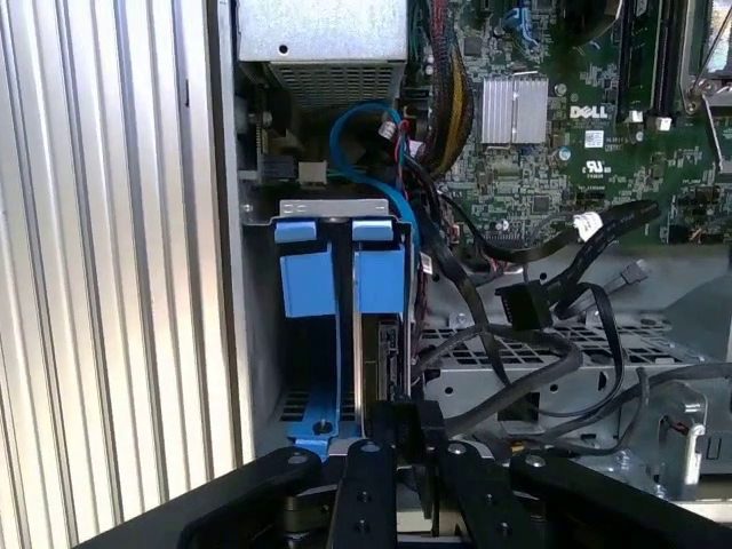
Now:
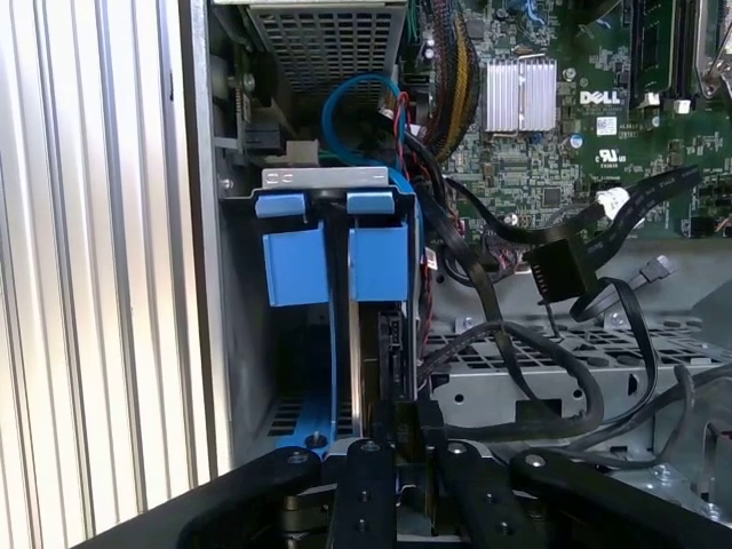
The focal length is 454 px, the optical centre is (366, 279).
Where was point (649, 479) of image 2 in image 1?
[610, 464]
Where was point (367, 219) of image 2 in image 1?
[370, 243]
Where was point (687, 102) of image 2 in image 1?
[669, 120]
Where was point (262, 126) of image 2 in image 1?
[278, 157]
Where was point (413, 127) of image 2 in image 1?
[412, 145]
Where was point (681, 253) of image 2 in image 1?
[659, 257]
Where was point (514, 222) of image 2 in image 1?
[505, 227]
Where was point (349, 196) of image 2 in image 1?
[354, 224]
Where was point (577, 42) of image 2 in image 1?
[568, 60]
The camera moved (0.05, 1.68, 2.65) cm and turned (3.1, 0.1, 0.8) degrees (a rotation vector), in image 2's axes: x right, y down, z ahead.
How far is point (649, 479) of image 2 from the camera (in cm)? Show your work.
Match in image 1: (610, 464)
Lens distortion: small
Without the rotation = (610, 464) rotated by (-3.1, -0.1, -0.8) degrees = (618, 490)
Shift in x = 618 − 649 = -31 px
Pixels from centre = 618 − 366 = 252 px
Depth = (focal length × move right − pixels from centre × move ahead) ÷ shift = (454 × 0.05 − 252 × 2.65) ÷ (-31) = (22.7 − 667.8) ÷ (-31) = -645.1 ÷ (-31) = 20.8 cm
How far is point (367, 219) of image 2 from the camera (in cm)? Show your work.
Match in image 1: (370, 243)
Lens distortion: small
Without the rotation = (370, 243) rotated by (-3.1, -0.1, -0.8) degrees = (369, 268)
Shift in y = 268 − 219 = 49 px
Pixels from centre = 268 − 279 = -11 px
Depth = (focal length × move down − pixels from centre × move ahead) ÷ shift = (454 × 1.68 − (-11) × 2.65) ÷ 49 = (762.72 − (-29.15)) ÷ 49 = 791.87 ÷ 49 = 16.2 cm
